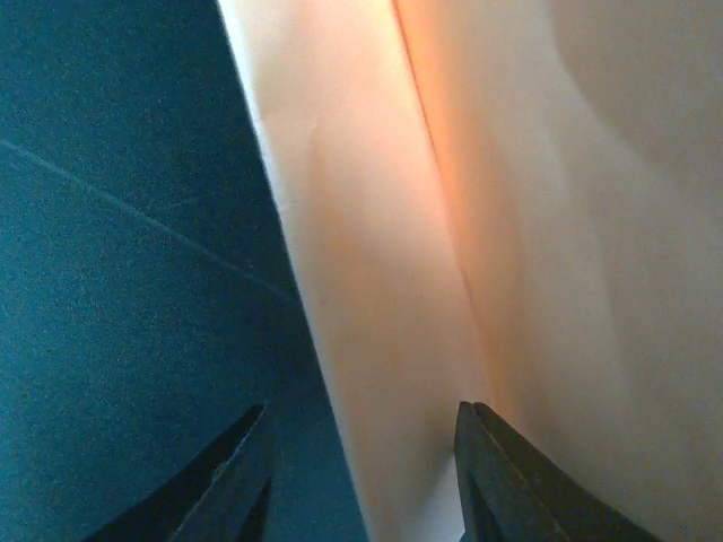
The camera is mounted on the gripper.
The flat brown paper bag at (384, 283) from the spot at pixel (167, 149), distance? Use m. 0.066 meters
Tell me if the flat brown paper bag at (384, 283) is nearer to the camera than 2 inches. nope
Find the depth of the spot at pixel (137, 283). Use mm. 108 millimeters
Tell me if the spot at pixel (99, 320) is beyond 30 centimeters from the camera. nope
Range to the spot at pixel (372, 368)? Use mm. 104 millimeters
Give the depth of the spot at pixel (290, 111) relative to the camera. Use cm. 9.6 centimeters
